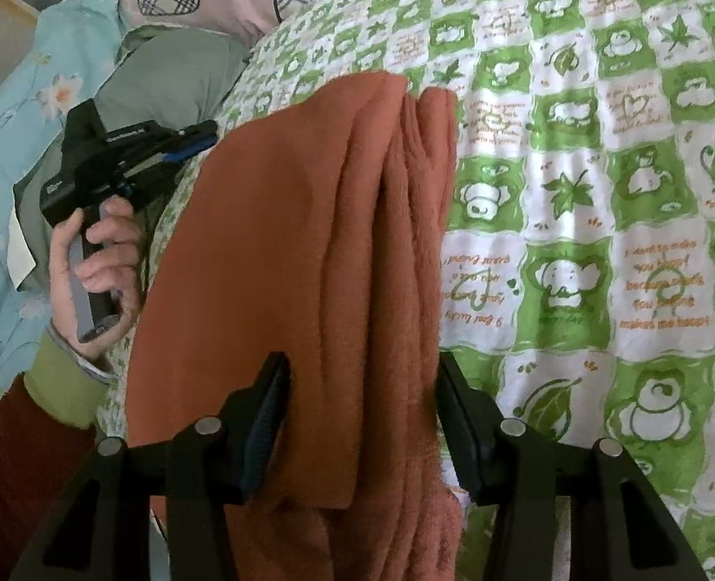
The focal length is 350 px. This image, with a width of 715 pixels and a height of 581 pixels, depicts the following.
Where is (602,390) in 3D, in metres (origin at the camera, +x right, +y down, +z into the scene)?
(0.082, 0.035, 0.092)

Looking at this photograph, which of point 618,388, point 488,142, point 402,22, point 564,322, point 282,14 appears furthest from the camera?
point 282,14

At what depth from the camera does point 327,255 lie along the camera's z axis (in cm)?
11.6

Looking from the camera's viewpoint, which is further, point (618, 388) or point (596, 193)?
point (596, 193)

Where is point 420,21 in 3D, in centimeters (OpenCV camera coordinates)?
(5.3, -22.6, 22.5)

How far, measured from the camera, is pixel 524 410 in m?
0.114

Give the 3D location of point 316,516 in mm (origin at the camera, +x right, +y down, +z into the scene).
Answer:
(-12, 69, 90)

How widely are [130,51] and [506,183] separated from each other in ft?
2.596

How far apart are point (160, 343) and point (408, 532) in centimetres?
16.6

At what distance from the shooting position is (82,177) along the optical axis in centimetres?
20.8

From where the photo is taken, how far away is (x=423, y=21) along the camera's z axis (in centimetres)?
22.2

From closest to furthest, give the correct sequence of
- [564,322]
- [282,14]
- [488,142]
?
1. [564,322]
2. [488,142]
3. [282,14]

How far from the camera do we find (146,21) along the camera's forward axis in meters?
0.458

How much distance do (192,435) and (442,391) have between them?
7.2 centimetres

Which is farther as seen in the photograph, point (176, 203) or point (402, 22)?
point (176, 203)

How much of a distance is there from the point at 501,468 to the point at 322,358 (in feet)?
0.195

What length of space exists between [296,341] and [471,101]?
17.2 cm

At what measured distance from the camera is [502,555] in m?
0.044

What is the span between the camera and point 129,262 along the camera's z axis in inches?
9.58

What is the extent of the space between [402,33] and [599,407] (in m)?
0.299

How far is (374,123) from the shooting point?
5.33 inches

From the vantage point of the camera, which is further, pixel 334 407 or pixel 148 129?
pixel 148 129

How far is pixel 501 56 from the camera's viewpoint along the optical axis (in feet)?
0.574
